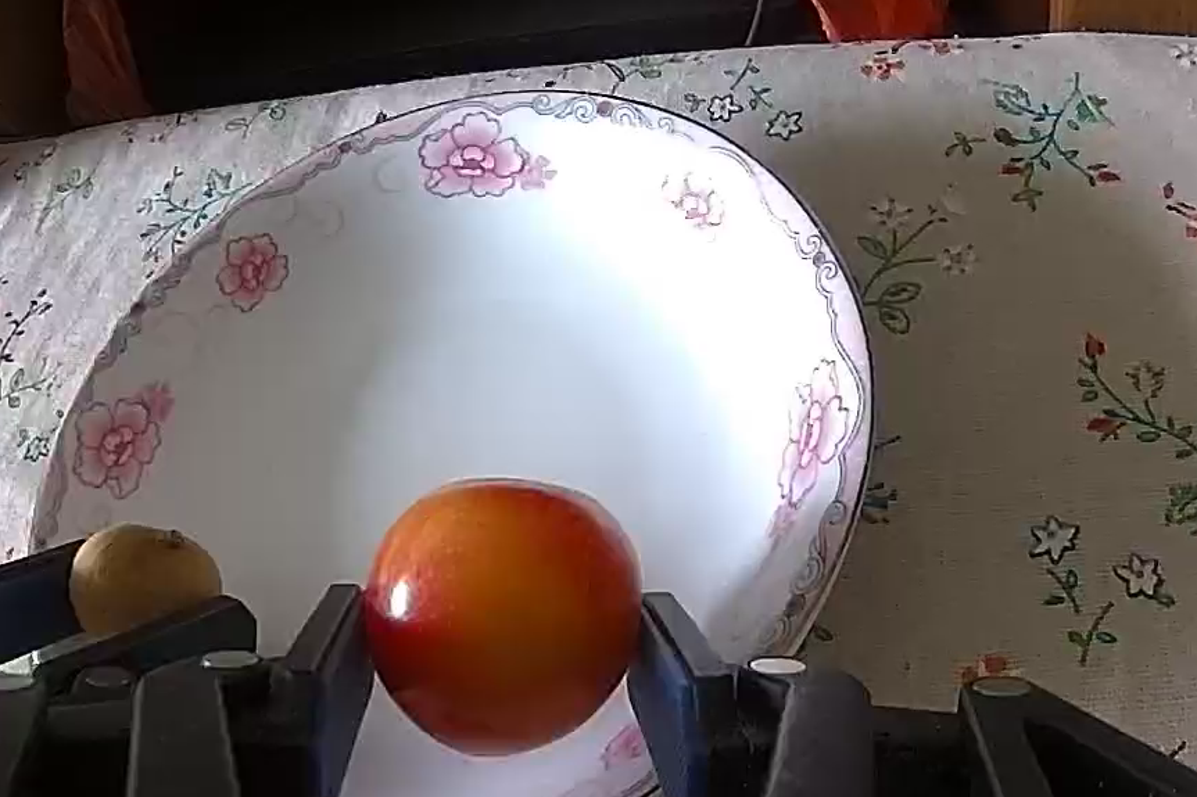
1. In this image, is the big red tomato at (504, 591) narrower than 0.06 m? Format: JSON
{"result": true}
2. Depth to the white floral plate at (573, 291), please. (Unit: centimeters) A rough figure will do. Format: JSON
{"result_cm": 23}
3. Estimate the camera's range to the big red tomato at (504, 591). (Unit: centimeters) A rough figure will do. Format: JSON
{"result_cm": 12}
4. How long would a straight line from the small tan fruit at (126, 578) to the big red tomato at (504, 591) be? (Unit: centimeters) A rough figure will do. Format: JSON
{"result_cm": 9}
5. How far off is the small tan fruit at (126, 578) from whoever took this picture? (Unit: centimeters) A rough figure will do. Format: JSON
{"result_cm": 18}
